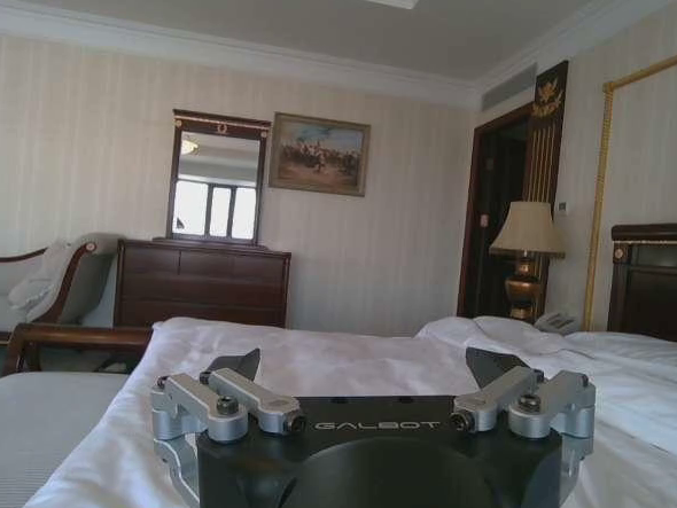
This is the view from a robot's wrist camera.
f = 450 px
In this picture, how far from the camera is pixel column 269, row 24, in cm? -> 321.0 centimetres
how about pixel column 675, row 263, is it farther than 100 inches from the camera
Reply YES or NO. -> NO
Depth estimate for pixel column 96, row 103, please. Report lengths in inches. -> 133.9 inches
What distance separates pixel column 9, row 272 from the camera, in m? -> 3.185 metres
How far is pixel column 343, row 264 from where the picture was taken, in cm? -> 381.6 centimetres
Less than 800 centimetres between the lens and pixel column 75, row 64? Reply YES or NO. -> YES
